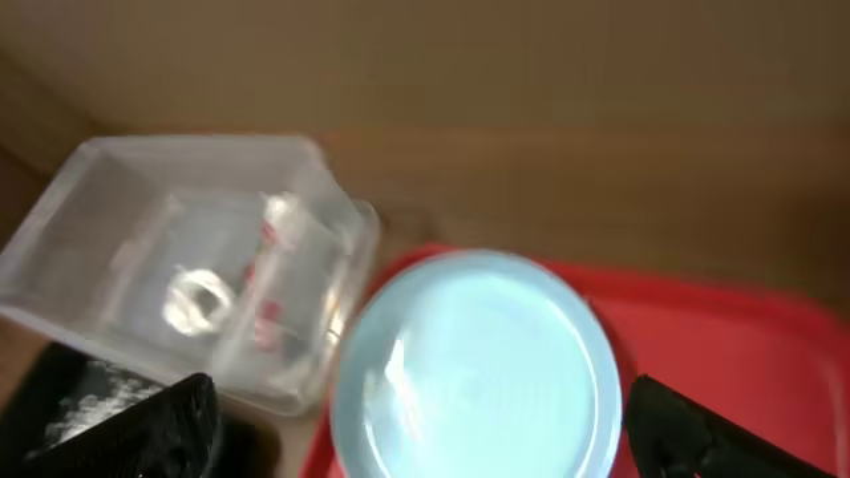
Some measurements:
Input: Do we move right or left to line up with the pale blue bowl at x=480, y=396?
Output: right
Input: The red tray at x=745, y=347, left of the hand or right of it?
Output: right
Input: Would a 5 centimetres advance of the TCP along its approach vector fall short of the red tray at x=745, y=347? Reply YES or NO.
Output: YES
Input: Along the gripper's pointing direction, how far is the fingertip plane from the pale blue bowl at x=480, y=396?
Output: 14.1 centimetres
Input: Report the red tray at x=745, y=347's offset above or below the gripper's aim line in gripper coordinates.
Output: 8.6 centimetres down
